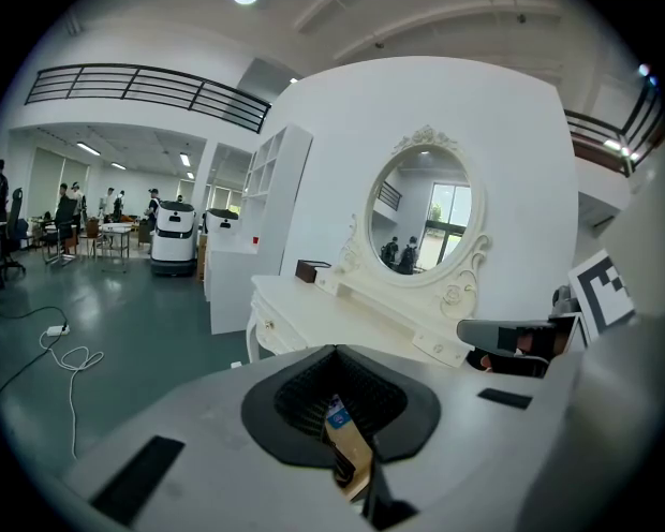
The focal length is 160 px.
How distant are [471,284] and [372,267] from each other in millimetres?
402

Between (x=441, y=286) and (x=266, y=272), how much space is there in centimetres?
127.5

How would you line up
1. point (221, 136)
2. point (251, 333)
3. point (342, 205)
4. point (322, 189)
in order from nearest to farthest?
point (251, 333) < point (342, 205) < point (322, 189) < point (221, 136)

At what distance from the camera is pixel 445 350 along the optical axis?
0.389 m

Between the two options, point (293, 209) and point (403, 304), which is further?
point (293, 209)

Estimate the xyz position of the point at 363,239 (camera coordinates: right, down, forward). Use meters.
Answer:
(0.148, -0.127, 0.772)

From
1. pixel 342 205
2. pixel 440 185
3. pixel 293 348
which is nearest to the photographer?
pixel 293 348

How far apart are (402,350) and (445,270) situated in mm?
309

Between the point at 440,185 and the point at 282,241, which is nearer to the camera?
the point at 440,185

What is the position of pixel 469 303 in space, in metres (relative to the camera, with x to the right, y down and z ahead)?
(0.456, 0.123, 0.442)

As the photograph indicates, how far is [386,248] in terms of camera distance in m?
0.726

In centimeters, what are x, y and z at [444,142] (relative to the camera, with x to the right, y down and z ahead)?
(44.8, -49.6, 47.9)

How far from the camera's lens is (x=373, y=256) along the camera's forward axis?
0.739 metres

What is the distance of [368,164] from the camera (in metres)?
0.816

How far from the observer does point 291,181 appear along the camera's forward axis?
1.253 m

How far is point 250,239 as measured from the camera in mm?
1715

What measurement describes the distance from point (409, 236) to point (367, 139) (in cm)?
66.6

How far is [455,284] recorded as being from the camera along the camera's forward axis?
0.480m

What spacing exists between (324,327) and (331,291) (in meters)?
0.291

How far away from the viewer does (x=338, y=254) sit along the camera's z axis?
93.7 centimetres

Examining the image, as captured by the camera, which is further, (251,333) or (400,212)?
(251,333)

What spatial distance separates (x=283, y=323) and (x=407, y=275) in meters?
0.497

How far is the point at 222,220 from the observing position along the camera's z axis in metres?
2.150
